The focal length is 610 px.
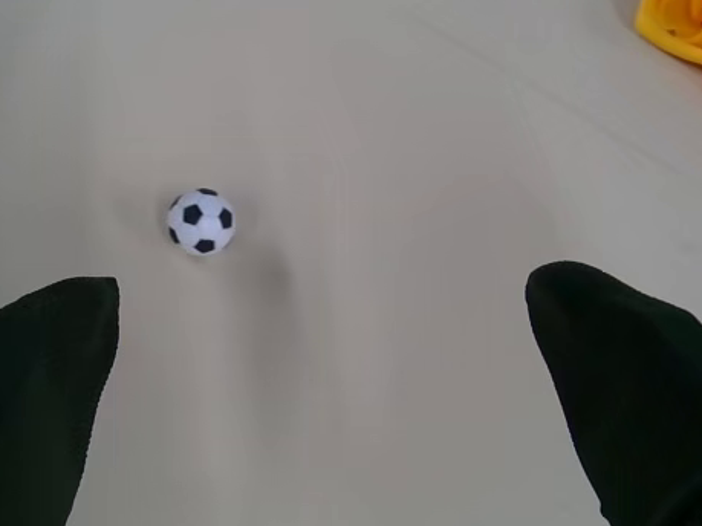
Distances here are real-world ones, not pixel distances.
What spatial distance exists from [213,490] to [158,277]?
2.89 inches

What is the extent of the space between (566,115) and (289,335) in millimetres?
243

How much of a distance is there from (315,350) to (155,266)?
61mm

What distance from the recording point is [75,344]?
7.9 cm

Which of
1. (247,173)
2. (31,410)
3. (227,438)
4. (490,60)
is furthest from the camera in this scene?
(490,60)

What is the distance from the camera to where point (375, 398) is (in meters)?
0.195

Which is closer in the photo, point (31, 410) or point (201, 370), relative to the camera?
point (31, 410)

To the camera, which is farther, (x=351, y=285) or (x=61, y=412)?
(x=351, y=285)

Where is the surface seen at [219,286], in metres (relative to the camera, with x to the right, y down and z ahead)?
(-0.045, 0.008, 0.204)

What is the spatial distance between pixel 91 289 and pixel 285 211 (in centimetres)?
14.7

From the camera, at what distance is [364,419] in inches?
7.46

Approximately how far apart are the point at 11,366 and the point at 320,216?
17.7 centimetres

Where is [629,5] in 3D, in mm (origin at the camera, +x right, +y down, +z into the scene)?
(225, -210, 500)

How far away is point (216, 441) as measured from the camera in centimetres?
17.0

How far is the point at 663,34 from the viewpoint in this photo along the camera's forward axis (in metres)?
0.449

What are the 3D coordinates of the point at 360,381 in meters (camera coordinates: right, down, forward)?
(0.003, 0.038, 0.198)

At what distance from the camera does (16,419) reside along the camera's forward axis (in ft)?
0.206

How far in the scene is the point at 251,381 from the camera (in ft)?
0.615

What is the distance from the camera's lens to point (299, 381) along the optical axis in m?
0.192

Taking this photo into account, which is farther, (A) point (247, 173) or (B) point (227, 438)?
(A) point (247, 173)

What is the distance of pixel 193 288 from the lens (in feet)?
0.660

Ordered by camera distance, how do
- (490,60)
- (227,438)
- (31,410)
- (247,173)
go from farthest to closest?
(490,60) > (247,173) > (227,438) > (31,410)

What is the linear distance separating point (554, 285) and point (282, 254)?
0.136 meters
